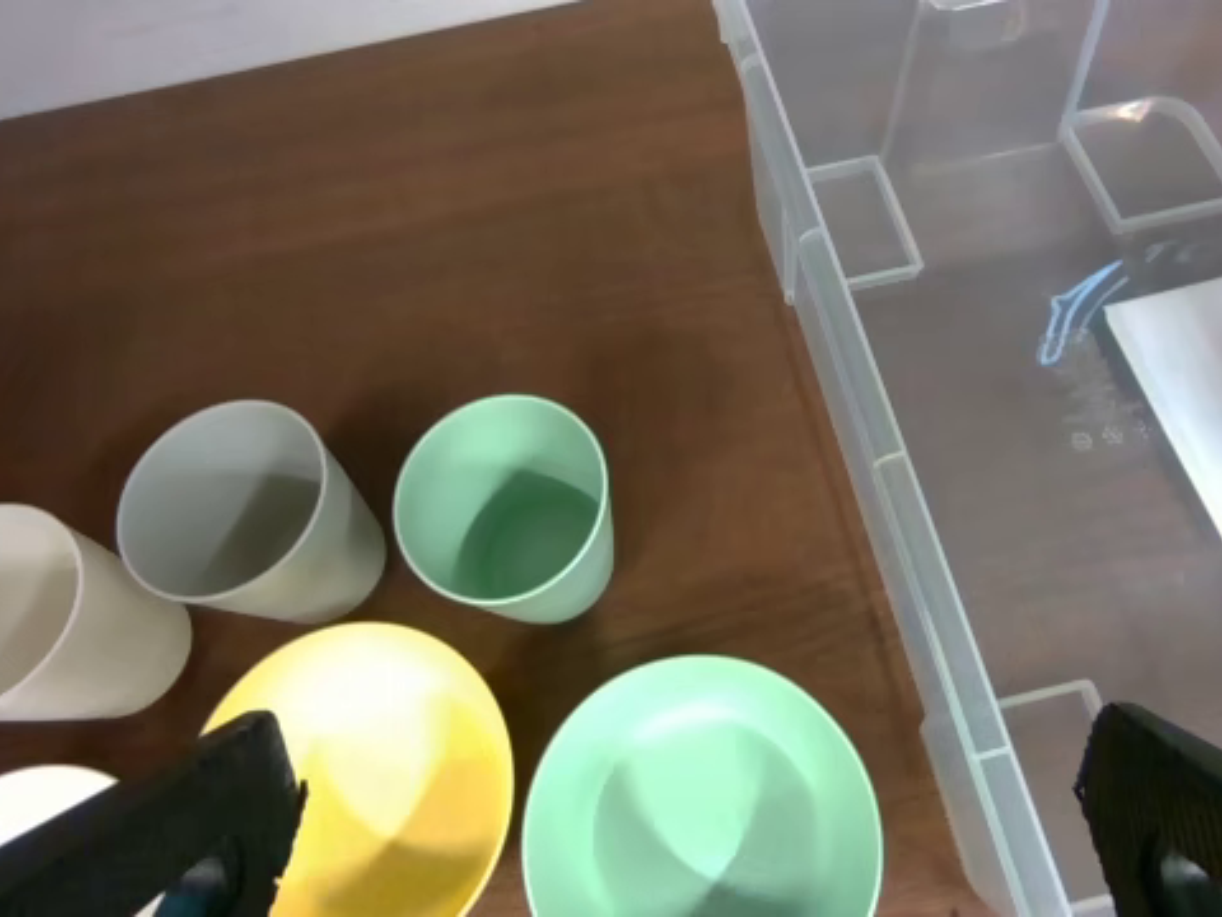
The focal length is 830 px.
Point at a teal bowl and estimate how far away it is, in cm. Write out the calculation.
Location: (703, 816)
Endpoints: (533, 787), (869, 787)
Size in the image = 869 − 533 = 336 px
True size ≈ 11.7 cm
Distance = focal length × true size ÷ size in the image = 830 × 11.7 ÷ 336 = 28.9 cm
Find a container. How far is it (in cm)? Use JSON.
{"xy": [1078, 182], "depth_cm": 43.0}
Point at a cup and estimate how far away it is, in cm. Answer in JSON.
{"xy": [505, 536], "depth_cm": 36.6}
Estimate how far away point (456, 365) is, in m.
0.41
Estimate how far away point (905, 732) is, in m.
0.33
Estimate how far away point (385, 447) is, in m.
0.40
